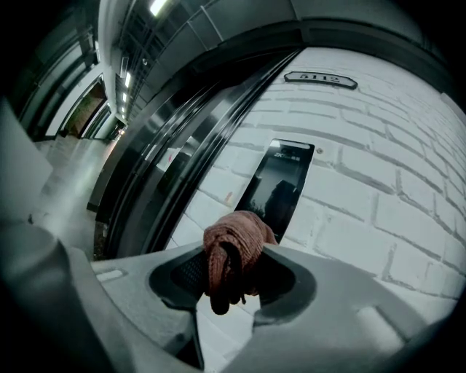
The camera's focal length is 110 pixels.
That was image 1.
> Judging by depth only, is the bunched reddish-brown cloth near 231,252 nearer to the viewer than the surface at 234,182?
yes
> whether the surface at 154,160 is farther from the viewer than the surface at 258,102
yes
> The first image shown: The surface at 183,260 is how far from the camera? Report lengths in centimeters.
6.1
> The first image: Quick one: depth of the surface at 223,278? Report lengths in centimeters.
6.9
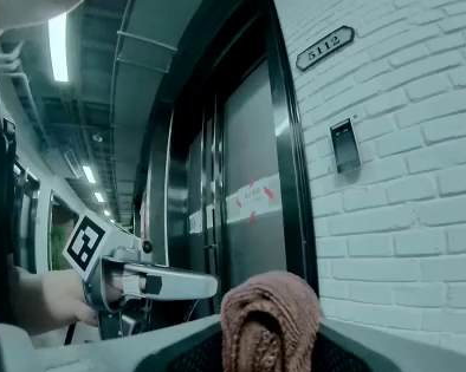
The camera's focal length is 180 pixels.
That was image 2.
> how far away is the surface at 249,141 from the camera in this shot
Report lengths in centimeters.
123.6
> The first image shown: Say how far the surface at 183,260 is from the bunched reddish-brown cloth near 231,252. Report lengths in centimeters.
3.3
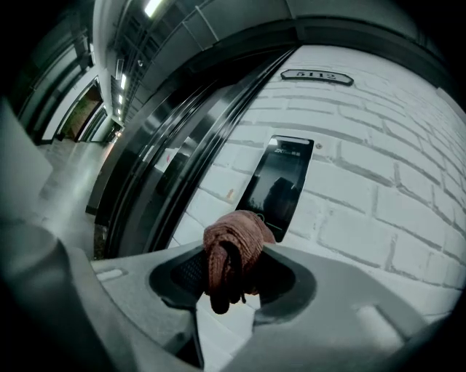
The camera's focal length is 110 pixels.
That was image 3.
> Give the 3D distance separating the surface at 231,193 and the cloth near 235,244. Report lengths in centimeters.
12.8
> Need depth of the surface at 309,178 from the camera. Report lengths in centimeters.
14.8
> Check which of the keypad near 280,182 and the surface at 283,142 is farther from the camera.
surface at 283,142
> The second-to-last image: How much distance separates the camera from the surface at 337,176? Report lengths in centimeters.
47.8
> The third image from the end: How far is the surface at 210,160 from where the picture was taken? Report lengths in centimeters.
24.2
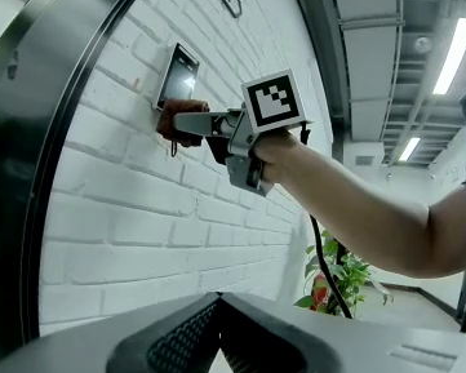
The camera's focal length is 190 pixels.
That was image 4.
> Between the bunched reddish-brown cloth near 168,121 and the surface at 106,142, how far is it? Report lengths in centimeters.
10.2
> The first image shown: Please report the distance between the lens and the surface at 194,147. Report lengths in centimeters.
23.7
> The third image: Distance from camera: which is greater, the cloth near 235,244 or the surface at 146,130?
surface at 146,130
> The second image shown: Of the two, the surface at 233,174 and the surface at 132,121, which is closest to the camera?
surface at 233,174
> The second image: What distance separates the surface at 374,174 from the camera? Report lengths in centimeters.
38.4
